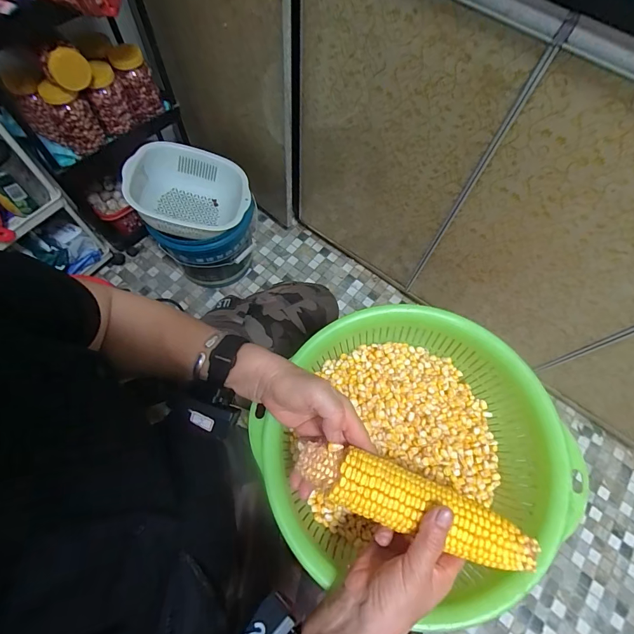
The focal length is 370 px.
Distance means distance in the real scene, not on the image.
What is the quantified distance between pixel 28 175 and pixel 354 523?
0.953m

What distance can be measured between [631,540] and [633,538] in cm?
1.1

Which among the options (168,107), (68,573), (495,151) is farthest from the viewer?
(168,107)

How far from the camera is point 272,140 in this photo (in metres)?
0.947

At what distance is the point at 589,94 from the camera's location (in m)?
0.470

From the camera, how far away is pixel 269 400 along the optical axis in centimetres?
36.8

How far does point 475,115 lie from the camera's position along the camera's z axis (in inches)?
22.91

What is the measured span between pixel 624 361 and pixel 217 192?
1.024 meters

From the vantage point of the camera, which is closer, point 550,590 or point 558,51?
point 558,51

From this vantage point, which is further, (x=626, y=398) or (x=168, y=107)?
(x=168, y=107)

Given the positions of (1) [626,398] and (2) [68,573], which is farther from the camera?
(1) [626,398]

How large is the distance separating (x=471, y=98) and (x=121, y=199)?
3.227 feet

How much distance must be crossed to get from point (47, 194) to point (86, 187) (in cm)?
20.2

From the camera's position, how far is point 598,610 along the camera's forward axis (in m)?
0.819

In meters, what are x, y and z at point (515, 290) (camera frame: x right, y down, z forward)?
(0.437, -0.058, 0.803)

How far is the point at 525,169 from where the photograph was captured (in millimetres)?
591

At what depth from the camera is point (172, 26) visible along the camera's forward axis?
2.862 feet

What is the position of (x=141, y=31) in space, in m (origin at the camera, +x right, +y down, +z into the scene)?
(-0.401, -0.655, 0.838)

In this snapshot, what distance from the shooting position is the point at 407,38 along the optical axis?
0.557 metres

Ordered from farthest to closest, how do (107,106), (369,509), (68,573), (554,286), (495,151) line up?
(107,106), (554,286), (495,151), (369,509), (68,573)

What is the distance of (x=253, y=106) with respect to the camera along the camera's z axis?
0.945 m

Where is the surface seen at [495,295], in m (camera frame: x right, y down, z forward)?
(0.419, -0.052, 0.859)

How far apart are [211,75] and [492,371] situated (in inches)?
37.62
